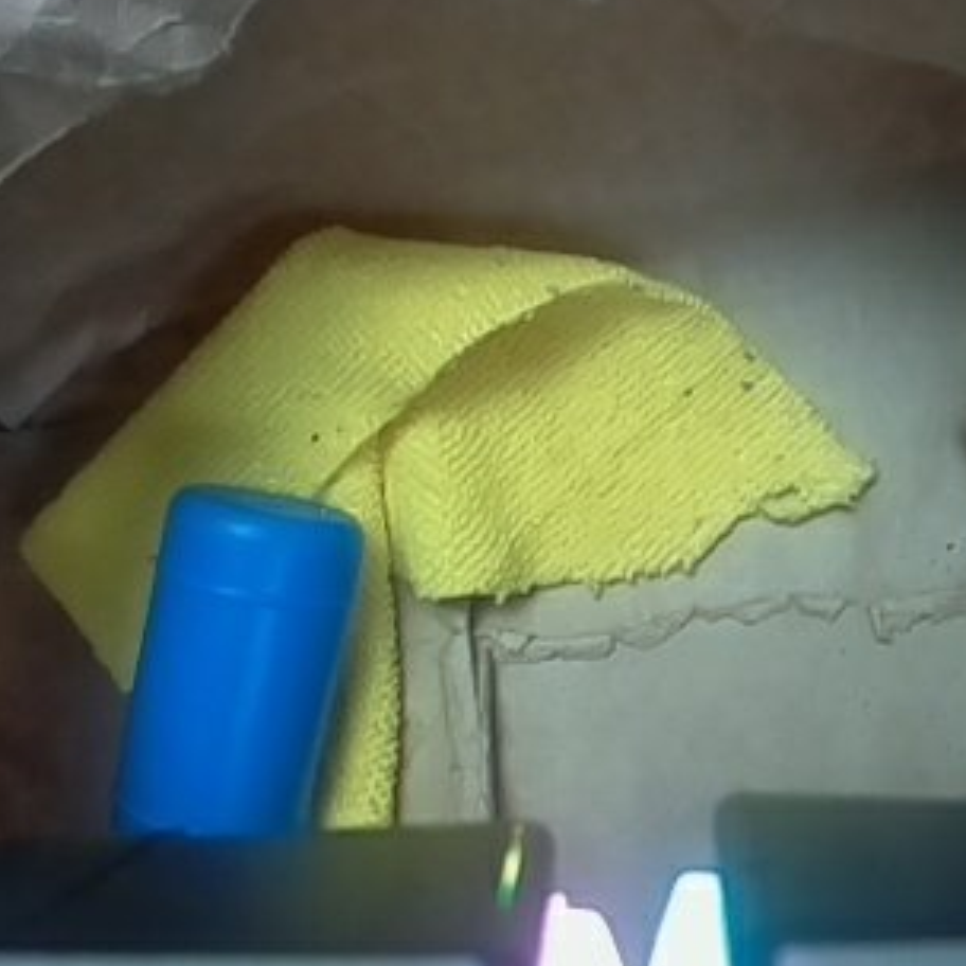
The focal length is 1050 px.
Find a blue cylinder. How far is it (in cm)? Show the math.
Pixel: (239, 649)
Endpoints: (142, 651), (335, 689)
Size in pixels = sqrt((335 - 142)^2 + (689 - 651)^2) = 197 px
Real size ≈ 3.3 cm
Depth = focal length * real size / size in pixels = 1050 * 3.3 / 197 = 17.6 cm
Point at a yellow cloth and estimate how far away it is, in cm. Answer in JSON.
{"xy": [484, 433], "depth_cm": 20.2}
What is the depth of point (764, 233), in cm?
20.7
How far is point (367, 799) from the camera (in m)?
0.200
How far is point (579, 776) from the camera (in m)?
0.207
